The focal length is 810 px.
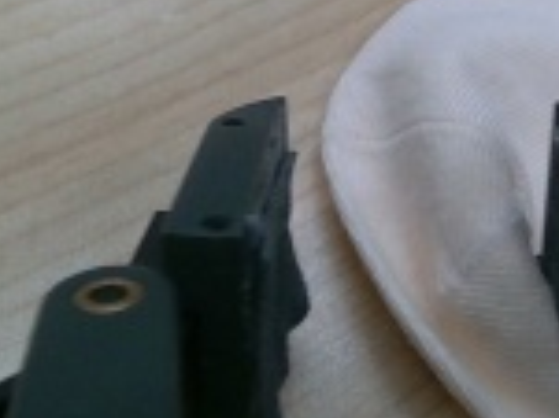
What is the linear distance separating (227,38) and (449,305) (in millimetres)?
62

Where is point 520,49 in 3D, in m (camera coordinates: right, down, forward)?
(0.037, -0.025, 0.121)

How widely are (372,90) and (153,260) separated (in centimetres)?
5.0

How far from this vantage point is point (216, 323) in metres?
0.074

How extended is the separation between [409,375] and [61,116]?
66 mm

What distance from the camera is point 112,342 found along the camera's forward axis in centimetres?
6.5

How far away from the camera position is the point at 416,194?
104 millimetres

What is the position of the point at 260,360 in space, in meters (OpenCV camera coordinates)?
(-0.002, 0.014, 0.077)

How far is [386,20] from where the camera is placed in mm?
140

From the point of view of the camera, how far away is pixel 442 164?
0.104 m

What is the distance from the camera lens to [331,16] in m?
0.139

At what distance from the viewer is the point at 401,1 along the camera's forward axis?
14.2cm

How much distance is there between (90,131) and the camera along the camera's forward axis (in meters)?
0.126

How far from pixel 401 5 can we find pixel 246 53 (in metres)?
0.030

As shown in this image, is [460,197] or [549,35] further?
[549,35]

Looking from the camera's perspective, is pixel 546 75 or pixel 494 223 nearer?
pixel 494 223

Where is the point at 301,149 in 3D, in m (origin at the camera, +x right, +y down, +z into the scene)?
(0.004, -0.009, 0.118)

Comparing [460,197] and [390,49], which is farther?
[390,49]

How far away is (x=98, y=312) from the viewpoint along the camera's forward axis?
69 millimetres

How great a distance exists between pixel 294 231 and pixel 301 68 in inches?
1.19
